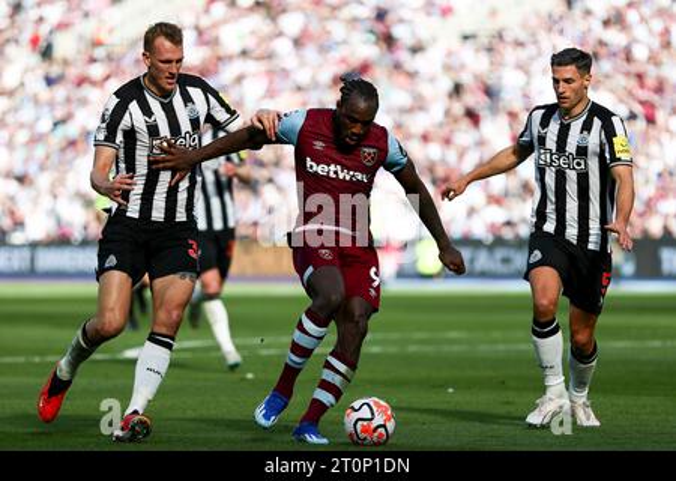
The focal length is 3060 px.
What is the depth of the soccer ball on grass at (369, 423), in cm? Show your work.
Endpoints: (343, 421), (395, 421)
Actual size ≈ 27.8 cm
Apparent size = 395 - 343 = 52 px
Distance from the camera = focal length · actual size / apparent size = 3060 · 27.8 / 52 = 1635.9 cm
